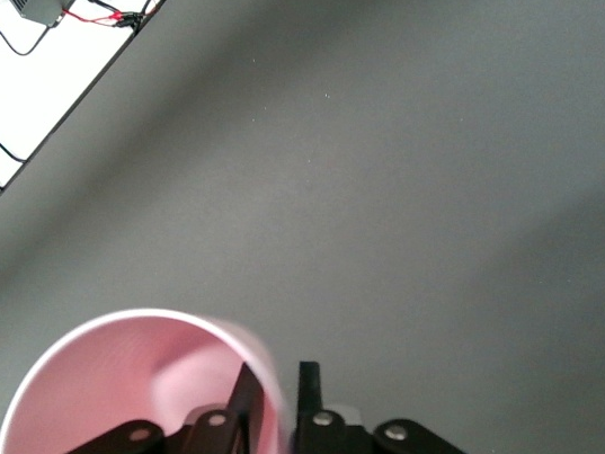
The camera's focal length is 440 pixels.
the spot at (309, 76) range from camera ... 548 mm
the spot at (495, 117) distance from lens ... 487 mm
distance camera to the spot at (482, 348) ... 524 mm
